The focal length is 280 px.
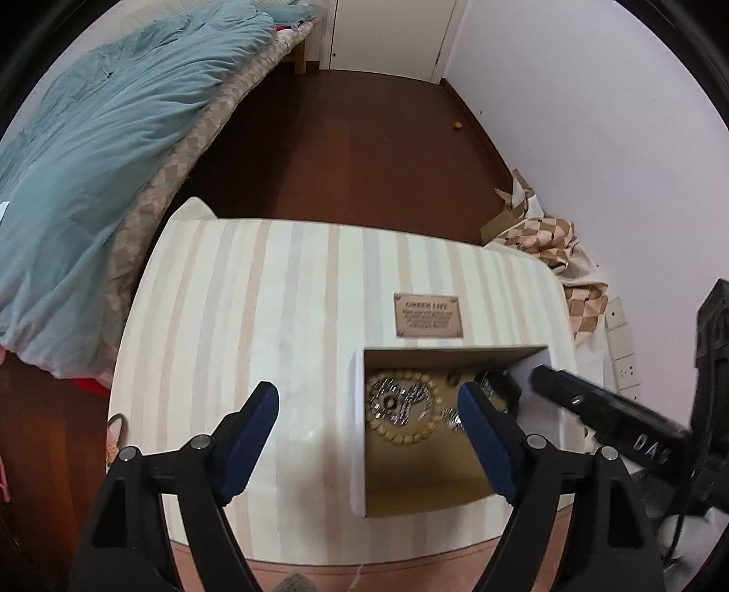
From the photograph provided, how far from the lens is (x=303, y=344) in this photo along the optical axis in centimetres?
26.1

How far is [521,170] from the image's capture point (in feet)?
3.299

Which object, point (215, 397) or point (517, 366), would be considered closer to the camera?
point (215, 397)

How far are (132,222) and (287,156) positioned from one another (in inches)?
34.44

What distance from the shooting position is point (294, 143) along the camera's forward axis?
3.465 feet

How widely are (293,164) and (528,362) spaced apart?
108.4cm

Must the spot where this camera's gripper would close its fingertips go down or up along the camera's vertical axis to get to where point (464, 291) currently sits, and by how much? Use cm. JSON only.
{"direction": "up", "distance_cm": 5.6}

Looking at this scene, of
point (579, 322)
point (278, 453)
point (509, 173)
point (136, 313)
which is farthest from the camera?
point (509, 173)

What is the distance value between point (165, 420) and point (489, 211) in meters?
1.234

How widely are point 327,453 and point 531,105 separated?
1399 millimetres

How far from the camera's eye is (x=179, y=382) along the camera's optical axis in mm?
225

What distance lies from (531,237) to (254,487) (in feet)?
2.510

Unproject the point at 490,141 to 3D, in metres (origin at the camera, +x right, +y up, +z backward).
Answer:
(0.667, 0.903, -1.202)

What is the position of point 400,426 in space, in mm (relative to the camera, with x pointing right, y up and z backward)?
(31, -107, -240)

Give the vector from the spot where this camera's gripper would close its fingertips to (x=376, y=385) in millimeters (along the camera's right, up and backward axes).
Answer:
(9, -34, -117)

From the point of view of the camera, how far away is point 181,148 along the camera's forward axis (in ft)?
1.189

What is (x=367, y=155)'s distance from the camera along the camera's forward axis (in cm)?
108.0

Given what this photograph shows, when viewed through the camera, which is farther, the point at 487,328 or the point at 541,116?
the point at 541,116

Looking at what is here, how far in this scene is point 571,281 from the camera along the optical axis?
24.02 inches

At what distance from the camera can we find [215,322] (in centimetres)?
25.5

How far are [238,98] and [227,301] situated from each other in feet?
2.046

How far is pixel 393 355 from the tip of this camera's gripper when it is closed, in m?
0.085

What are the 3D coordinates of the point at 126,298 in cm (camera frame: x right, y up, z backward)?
(-35.4, 1.6, -30.1)

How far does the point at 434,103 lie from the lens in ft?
4.783

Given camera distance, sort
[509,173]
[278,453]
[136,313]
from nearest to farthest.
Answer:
[278,453] → [136,313] → [509,173]

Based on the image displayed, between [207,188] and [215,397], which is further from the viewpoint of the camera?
[207,188]

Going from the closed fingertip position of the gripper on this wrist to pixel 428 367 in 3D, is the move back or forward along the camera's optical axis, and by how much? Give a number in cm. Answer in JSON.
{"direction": "forward", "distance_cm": 12.2}
